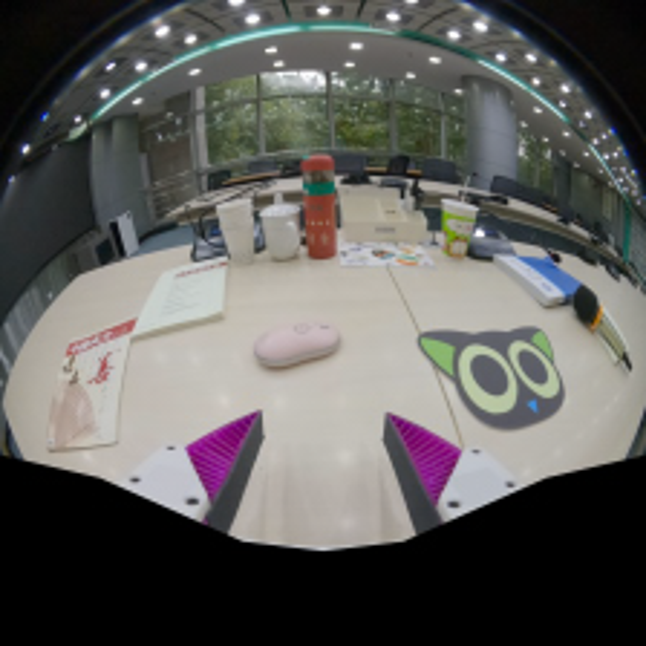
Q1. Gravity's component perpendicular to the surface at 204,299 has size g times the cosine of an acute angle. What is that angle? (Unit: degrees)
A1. 1

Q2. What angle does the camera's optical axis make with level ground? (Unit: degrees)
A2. 38

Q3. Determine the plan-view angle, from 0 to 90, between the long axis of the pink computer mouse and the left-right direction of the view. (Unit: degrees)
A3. 13

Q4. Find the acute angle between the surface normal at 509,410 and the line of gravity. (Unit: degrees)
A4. 1

